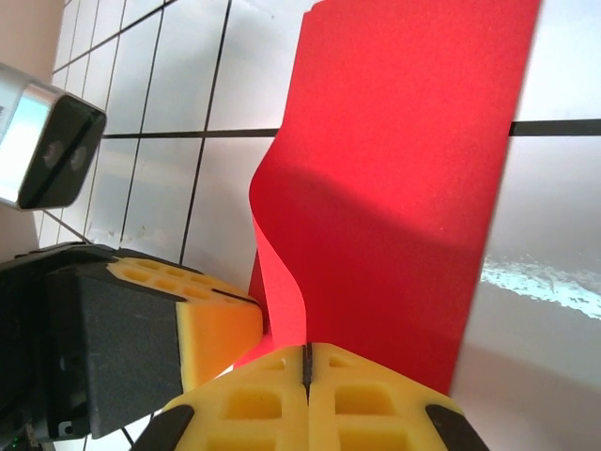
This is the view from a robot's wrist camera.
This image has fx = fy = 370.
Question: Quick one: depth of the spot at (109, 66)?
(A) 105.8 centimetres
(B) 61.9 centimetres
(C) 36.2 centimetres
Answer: (C)

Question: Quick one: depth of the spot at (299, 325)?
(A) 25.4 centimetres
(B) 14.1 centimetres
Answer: (B)

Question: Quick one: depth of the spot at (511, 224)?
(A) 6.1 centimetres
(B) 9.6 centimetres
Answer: (B)

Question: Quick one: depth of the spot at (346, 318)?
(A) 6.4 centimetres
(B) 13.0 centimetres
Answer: (B)

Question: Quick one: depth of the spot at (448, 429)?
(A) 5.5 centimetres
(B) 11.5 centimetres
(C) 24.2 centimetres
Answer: (A)

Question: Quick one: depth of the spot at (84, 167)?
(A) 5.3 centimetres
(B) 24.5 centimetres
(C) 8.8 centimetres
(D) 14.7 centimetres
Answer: (D)

